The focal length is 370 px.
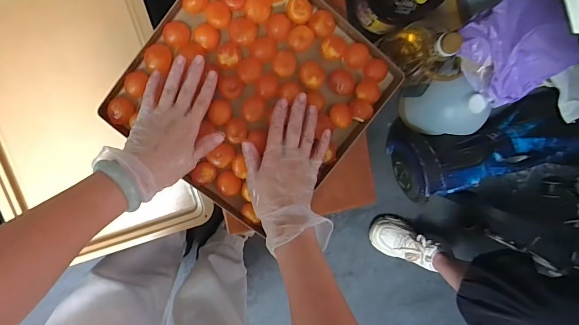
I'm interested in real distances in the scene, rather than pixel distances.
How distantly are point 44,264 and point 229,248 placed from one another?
725 mm

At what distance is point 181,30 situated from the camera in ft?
1.475

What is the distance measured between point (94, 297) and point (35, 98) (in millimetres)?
358

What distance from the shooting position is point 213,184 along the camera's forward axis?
484mm

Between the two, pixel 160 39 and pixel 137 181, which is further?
pixel 160 39

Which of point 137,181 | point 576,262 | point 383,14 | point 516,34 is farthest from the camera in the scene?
point 576,262

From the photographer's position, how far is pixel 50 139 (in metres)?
0.610

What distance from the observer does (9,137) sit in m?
0.590

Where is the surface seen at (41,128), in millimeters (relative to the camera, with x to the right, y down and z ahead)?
(-428, -59, 604)

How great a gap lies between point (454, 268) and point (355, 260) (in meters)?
0.300

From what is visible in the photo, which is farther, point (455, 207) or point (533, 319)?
point (455, 207)

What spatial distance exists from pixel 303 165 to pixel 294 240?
9.3cm

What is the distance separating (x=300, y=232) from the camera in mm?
408

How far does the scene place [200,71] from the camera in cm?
43.8

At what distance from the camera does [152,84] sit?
430 millimetres

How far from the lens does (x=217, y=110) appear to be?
0.459 m

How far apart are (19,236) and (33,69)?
0.439 metres

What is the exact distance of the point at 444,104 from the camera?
3.260 feet

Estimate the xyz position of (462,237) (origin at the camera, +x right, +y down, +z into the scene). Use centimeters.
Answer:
(60.4, 26.3, 134.6)

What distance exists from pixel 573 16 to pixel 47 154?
0.737 metres

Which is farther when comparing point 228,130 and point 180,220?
point 180,220

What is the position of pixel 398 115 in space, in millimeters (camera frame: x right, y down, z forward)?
(333, -147, 1164)

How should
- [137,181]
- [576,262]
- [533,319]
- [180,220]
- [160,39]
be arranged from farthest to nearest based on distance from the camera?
[576,262]
[533,319]
[180,220]
[160,39]
[137,181]
